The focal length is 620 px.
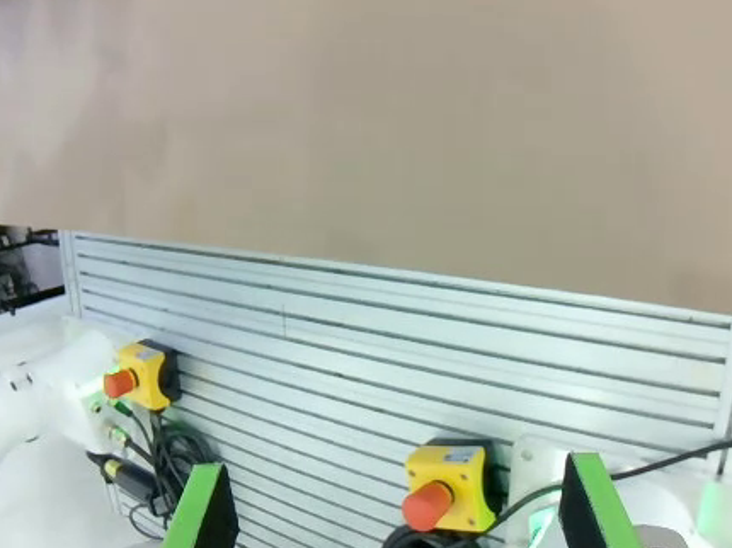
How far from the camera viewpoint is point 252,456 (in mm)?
813

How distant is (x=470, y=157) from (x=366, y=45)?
112 millimetres

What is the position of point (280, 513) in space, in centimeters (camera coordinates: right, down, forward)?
(-12.1, 33.1, 81.2)

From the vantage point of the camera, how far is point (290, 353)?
724 mm

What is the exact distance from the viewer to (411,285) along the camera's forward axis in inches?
23.76

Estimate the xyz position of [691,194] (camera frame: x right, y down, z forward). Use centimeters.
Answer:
(18.6, -4.7, 32.0)

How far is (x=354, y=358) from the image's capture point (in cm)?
66.7

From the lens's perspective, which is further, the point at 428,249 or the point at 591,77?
the point at 428,249

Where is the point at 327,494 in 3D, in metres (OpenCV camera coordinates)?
(-0.050, 0.277, 0.748)

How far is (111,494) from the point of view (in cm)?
109.9

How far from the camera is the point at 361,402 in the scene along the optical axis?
2.220ft

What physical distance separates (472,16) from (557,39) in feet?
0.194

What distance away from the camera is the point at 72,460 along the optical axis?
1088mm

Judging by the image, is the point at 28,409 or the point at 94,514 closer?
the point at 28,409

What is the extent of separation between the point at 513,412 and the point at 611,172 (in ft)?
0.969

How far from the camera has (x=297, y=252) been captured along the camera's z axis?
498mm

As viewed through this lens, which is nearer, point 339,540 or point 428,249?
point 428,249

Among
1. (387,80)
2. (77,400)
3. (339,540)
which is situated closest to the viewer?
(387,80)

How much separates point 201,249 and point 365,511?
0.385m

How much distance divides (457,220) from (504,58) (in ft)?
0.367

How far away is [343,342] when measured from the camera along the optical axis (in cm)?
67.1

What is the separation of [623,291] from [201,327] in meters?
0.591

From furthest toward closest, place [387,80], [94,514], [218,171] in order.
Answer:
[94,514], [218,171], [387,80]
